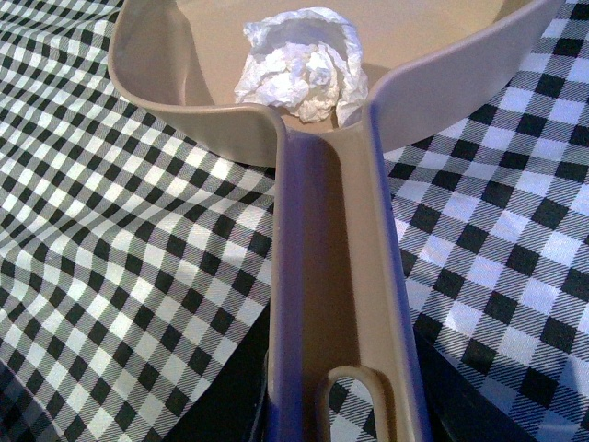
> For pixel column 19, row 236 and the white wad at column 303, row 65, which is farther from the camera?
pixel column 19, row 236
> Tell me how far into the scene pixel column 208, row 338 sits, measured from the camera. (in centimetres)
about 17.0 centimetres
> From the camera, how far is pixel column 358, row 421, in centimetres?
about 14.0 centimetres
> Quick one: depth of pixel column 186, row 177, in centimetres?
about 20.7 centimetres
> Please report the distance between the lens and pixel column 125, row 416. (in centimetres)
about 17.1 centimetres
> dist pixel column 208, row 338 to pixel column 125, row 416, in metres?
about 0.055 metres
